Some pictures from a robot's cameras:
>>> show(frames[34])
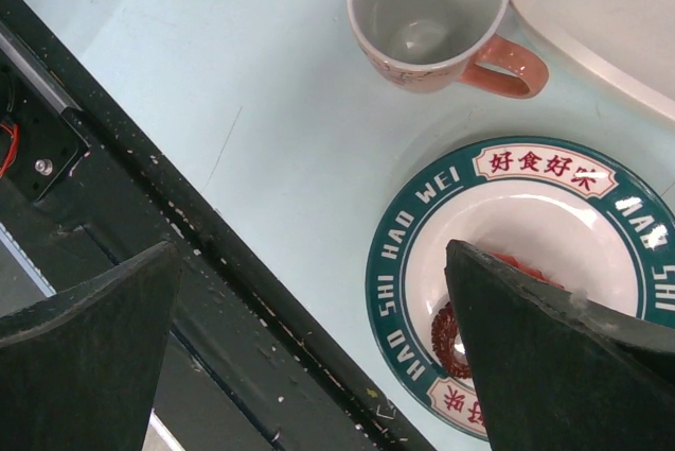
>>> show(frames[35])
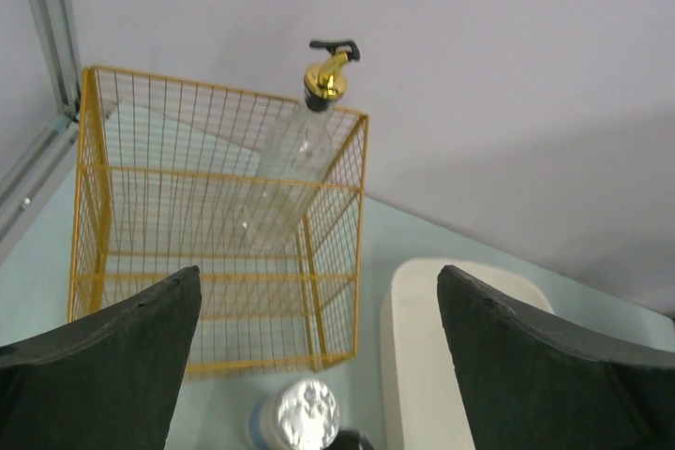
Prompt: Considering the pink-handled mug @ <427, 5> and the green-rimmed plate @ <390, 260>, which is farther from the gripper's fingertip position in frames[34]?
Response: The pink-handled mug

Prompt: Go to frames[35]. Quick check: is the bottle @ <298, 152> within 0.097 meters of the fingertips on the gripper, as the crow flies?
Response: Nope

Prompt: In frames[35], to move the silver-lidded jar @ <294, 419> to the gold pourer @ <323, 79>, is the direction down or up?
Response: Up

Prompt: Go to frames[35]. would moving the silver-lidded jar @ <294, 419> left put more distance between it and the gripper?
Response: Yep

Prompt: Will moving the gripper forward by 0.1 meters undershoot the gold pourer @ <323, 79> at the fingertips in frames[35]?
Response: Yep

